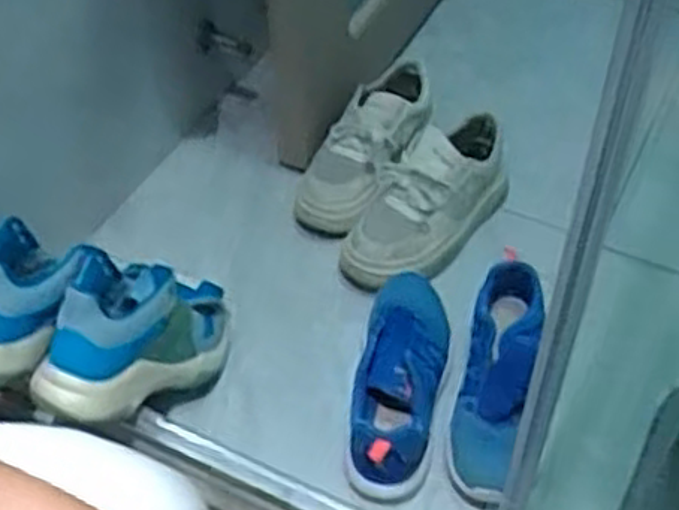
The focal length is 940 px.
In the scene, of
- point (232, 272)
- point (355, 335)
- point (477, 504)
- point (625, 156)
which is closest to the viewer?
point (477, 504)

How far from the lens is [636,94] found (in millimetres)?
1457

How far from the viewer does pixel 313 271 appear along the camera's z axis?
1.177 metres

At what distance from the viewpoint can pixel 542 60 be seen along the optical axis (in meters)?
1.496

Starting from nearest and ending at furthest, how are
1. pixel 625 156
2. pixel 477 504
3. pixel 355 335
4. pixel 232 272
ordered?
pixel 477 504, pixel 355 335, pixel 232 272, pixel 625 156

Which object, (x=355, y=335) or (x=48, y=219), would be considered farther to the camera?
(x=48, y=219)

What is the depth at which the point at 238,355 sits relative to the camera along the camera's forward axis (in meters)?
1.067

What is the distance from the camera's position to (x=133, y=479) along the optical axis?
46.5 cm

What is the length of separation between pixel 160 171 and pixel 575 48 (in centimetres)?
70.2

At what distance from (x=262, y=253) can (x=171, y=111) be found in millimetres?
279

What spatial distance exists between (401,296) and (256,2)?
1.565ft

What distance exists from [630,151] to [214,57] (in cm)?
63.4

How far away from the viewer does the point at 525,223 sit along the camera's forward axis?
4.032 feet

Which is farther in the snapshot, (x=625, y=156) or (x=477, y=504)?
(x=625, y=156)

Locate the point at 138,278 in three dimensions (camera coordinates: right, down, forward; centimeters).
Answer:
(-22.4, 2.7, 104.6)

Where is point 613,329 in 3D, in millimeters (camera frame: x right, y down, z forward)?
(335, 91, 1142)

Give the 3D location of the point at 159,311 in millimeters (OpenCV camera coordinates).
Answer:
(-178, 56, 930)

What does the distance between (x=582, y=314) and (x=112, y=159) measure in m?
0.654

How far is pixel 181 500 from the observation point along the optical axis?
464 mm

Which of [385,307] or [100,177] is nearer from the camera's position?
[385,307]

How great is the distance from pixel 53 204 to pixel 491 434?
0.625m

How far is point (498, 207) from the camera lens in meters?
1.234

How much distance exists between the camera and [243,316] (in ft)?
3.716
